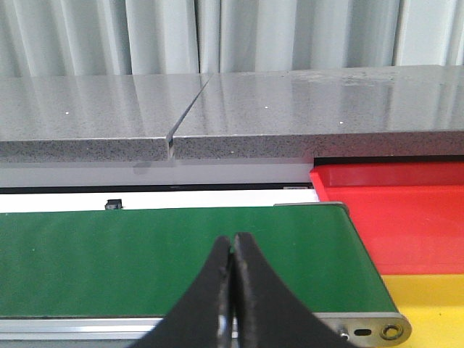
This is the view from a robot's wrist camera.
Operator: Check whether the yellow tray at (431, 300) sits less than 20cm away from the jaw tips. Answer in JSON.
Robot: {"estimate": false}
